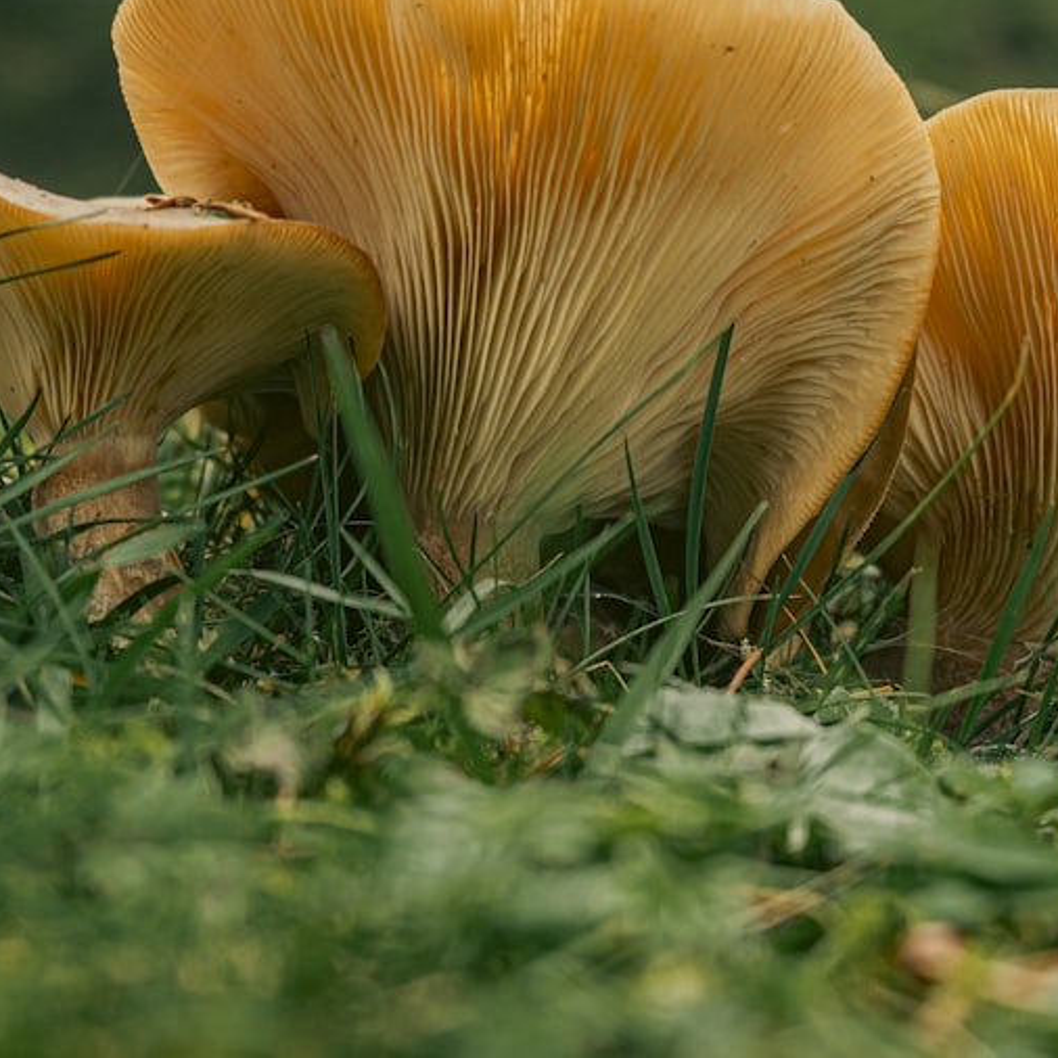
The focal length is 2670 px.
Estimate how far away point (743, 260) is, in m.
0.262
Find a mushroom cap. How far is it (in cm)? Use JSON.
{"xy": [565, 210], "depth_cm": 26.1}
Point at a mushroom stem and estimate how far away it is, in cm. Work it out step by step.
Location: (107, 513)
Edge pixels: (97, 438), (118, 605)
Size in the image = sqrt((118 - 97)^2 + (605 - 438)^2) = 168 px
Actual size: about 1.6 cm
Distance = focal length * actual size / size in the image = 2670 * 1.6 / 168 = 25.4 cm
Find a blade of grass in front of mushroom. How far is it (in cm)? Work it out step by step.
Location: (383, 494)
Edge pixels: (325, 331), (433, 640)
Size in the image = sqrt((433 - 325)^2 + (640 - 331)^2) = 327 px
Actual size: about 2.6 cm
Distance = focal length * actual size / size in the image = 2670 * 2.6 / 327 = 21.2 cm
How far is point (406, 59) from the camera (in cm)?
25.2
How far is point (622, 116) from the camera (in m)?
0.252
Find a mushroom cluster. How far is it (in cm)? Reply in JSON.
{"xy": [693, 279], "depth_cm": 26.3}
